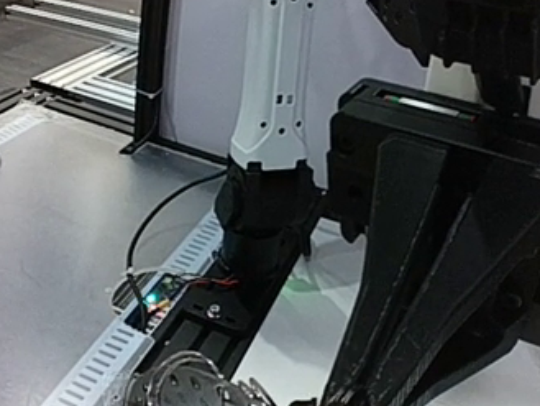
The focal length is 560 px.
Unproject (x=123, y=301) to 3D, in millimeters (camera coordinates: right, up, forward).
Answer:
(-151, -103, 564)

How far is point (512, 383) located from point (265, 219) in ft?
1.011

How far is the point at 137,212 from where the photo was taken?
69.8cm

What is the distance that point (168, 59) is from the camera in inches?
30.81

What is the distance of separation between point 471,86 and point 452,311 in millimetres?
81

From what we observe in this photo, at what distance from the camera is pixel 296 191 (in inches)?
20.97

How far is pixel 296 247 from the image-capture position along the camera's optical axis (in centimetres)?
66.7

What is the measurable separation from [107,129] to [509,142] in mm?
800

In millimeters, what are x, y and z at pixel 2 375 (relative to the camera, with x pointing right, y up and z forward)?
(-241, -159, 454)

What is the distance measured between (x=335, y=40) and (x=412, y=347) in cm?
61.2

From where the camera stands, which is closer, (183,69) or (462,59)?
(462,59)

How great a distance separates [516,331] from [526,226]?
0.152 ft

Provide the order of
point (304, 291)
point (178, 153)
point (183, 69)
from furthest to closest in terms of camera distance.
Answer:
point (178, 153), point (183, 69), point (304, 291)

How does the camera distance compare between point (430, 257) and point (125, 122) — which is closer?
point (430, 257)

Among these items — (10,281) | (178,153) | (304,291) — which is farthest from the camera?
(178,153)

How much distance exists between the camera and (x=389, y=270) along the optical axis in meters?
0.135

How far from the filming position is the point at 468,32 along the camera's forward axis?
0.119 metres

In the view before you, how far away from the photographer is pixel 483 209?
0.132 m

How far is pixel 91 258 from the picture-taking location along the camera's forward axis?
60.9 cm

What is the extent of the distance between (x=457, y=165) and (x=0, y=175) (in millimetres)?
703

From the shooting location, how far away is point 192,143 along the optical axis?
83.1cm

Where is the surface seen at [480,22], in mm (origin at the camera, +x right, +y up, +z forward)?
(47, 40, 114)

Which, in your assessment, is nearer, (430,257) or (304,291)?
(430,257)
